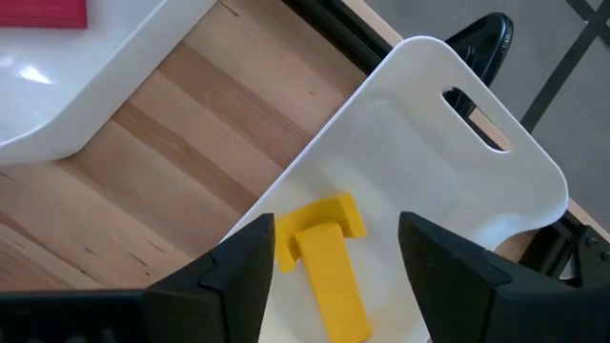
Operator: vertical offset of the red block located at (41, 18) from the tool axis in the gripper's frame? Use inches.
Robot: Up by 3.1 inches.
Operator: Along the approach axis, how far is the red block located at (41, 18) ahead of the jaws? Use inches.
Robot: 4.4 inches.
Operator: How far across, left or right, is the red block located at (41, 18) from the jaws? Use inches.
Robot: Left by 6.9 inches.
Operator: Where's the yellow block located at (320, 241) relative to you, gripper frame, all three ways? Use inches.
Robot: Left by 0.2 inches, down by 2.4 inches, forward by 3.2 inches.
